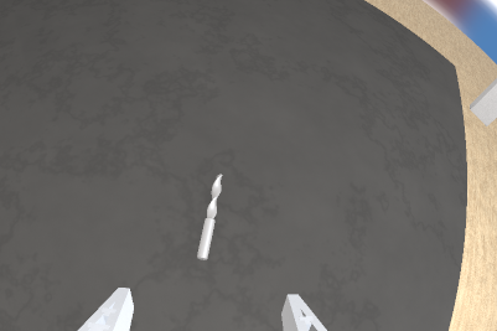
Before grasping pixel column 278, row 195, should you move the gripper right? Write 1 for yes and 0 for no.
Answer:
1
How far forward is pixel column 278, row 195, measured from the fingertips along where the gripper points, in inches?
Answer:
5.7 in.
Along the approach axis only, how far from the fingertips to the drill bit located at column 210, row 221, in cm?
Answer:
10.9 cm.
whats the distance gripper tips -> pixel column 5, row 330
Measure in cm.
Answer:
17.4 cm.
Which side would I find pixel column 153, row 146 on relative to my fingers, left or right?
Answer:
Left.
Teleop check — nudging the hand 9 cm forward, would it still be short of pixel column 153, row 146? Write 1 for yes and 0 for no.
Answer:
1
